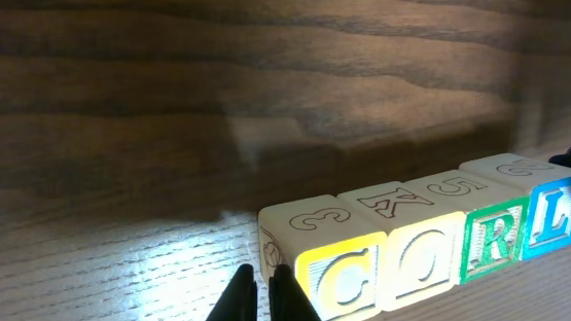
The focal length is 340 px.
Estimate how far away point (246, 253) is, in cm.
11.7
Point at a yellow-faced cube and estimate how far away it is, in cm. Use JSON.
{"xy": [422, 222], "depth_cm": 9.9}
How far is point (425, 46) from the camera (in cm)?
11.9
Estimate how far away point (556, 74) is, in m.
0.146
